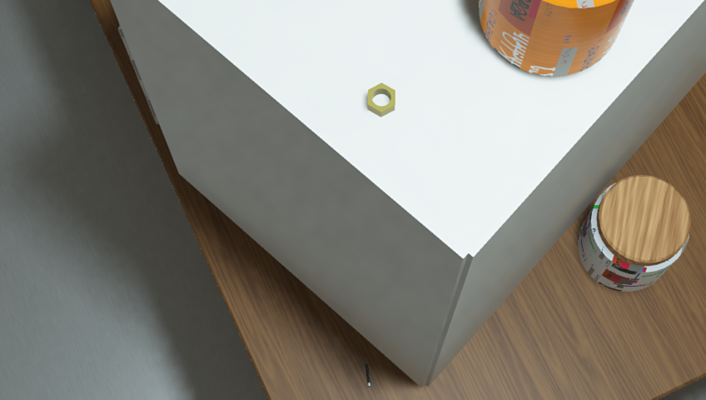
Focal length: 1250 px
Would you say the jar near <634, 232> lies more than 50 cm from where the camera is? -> yes
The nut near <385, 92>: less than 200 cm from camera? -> yes
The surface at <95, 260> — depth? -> ~179.1 cm
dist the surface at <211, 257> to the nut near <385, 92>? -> ~46.5 cm
